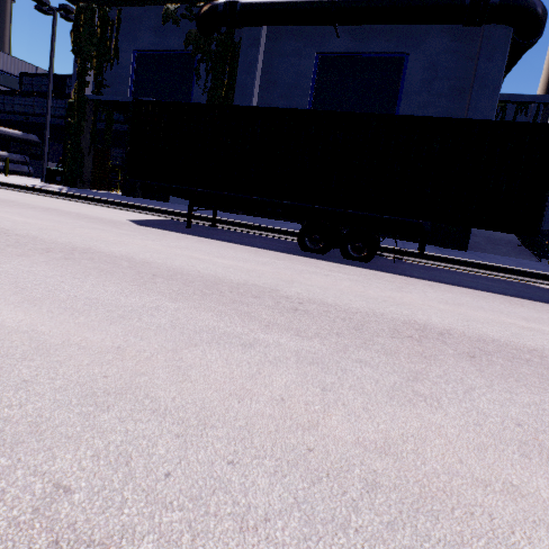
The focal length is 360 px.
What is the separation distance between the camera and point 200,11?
49.7ft

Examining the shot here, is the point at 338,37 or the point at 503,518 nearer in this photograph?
the point at 503,518

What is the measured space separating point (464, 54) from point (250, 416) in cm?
1687

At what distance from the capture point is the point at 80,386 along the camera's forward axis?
6.89ft

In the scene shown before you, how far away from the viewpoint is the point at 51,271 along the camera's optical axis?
13.8ft

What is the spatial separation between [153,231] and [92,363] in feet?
23.1

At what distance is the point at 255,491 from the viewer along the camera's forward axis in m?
1.59

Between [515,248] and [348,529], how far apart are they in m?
18.3

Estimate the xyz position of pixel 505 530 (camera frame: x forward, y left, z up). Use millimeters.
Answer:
(1598, -945, -1037)

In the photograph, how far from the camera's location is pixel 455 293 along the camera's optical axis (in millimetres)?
6666

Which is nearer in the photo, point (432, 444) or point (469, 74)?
point (432, 444)

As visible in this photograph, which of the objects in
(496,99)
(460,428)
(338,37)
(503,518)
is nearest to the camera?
(503,518)

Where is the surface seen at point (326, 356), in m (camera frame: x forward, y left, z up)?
(3.04, -0.43, -0.65)

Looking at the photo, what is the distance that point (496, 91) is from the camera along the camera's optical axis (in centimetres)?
1314

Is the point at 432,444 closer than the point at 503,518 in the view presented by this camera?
No

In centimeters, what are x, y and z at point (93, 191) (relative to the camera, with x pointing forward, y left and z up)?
(1882, 970, 449)

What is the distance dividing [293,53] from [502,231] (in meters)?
12.6

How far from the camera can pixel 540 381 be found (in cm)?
319

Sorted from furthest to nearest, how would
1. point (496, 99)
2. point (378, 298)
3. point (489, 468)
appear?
1. point (496, 99)
2. point (378, 298)
3. point (489, 468)

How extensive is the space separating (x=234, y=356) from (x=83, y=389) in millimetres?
1042

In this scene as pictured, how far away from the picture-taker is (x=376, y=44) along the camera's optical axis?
47.6 ft

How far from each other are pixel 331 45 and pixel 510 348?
15.6 metres

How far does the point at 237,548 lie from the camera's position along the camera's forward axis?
1335mm
